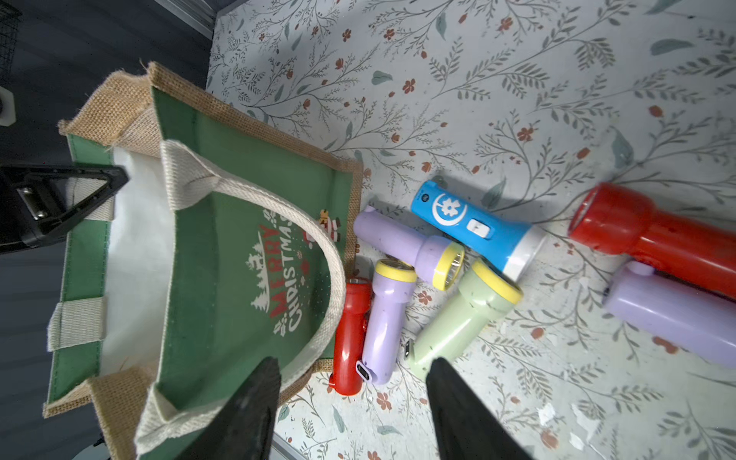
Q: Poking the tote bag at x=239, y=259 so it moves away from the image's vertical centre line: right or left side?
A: right
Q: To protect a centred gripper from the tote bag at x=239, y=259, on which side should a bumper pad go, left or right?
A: left
